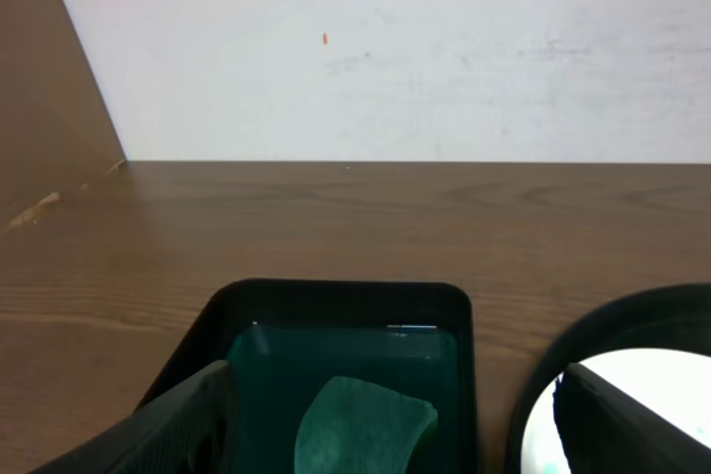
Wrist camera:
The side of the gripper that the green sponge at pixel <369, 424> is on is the left.
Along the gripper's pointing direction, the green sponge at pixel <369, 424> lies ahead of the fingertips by 4 in.
